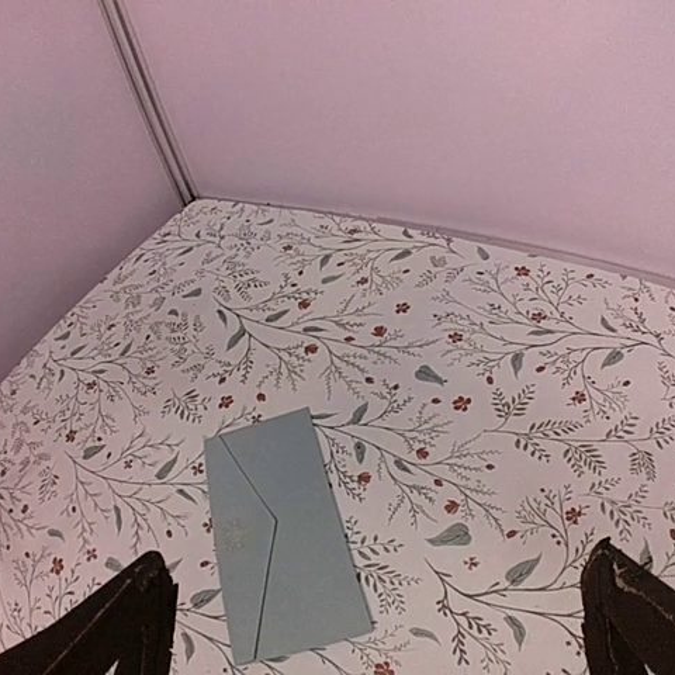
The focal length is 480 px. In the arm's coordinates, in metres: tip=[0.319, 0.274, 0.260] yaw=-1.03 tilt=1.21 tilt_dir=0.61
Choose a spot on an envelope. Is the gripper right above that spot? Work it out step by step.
Envelope: pixel (291, 594)
Spot straight below the gripper: (445, 663)
Gap right in the picture: about -0.113 m
Gap up in the picture: about 0.059 m
Picture right, in the arm's axes = (cos(yaw), sin(yaw)) = (cos(-1.03), sin(-1.03)) = (0.515, -0.857)
Picture up, in the arm's axes = (-sin(yaw), cos(yaw)) = (0.857, 0.515)
Move = gap right * picture right + gap up * picture up = -0.113 * (0.515, -0.857) + 0.059 * (0.857, 0.515) = (-0.008, 0.127) m
New position = tip + move = (0.319, 0.274) + (-0.008, 0.127) = (0.311, 0.401) m
Length of the move = sqrt((-0.008)^2 + 0.127^2) = 0.127 m
Lined up (within 0.02 m)? 0.127 >= 0.02, so no
